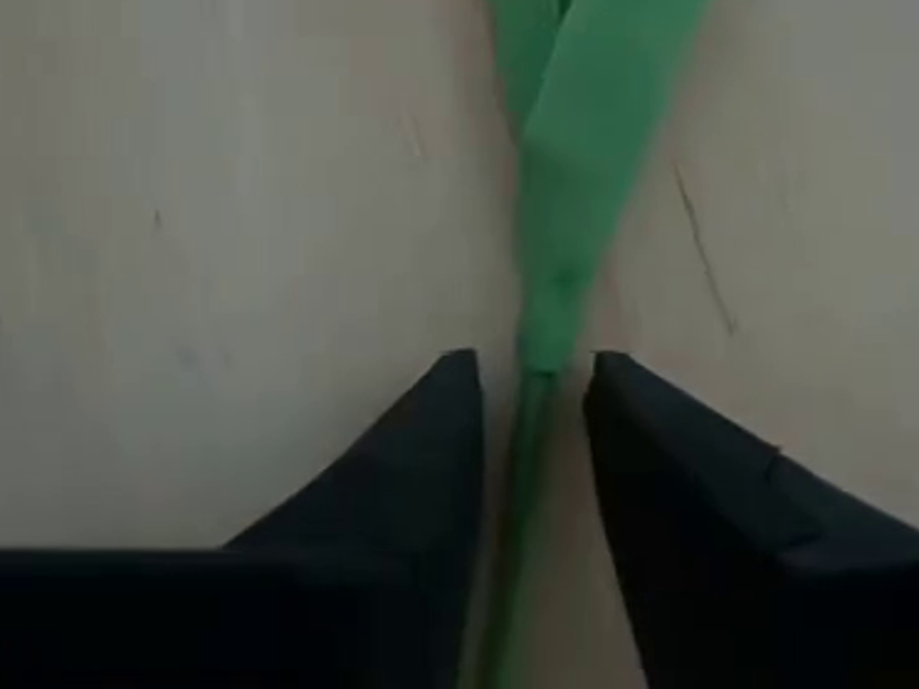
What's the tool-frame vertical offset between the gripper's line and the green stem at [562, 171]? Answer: up by 2.7 cm
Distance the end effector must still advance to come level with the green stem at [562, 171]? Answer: ~0.9 cm
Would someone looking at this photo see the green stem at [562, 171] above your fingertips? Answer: yes
